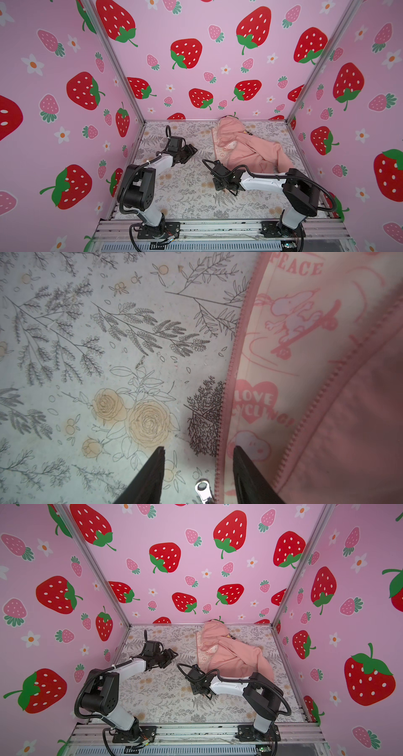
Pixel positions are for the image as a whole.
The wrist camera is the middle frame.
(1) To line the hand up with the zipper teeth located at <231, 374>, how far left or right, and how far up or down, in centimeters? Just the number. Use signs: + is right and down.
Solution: [+2.8, -3.7]
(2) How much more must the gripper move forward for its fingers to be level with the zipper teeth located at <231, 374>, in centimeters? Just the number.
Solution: 4.1
